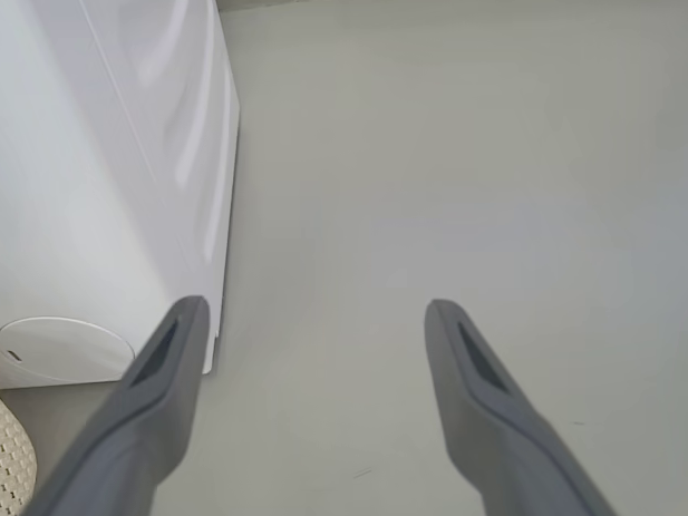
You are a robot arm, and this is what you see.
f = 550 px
Say which is nearer to the lens: the point at (395,118) or the point at (1,281).
Answer:
The point at (1,281).
From the camera's point of view, which is nearer: the point at (434,482) or the point at (471,399)?
Answer:
The point at (471,399).
what is distance of the point at (83,36) to the camera
Answer:
Roughly 26.7cm.
So how far away from us is the point at (684,476) in this picture?
Answer:
Roughly 42.8cm.
